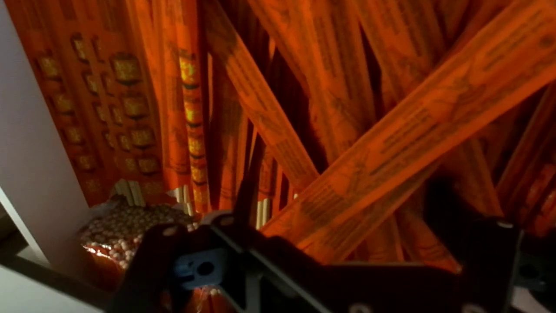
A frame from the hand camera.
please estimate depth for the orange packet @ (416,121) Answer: ~12.1 centimetres
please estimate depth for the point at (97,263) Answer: ~28.4 centimetres
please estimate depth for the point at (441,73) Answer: ~11.3 centimetres
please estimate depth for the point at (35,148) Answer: ~23.9 centimetres
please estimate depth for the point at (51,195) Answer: ~25.8 centimetres
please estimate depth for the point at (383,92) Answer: ~14.0 centimetres
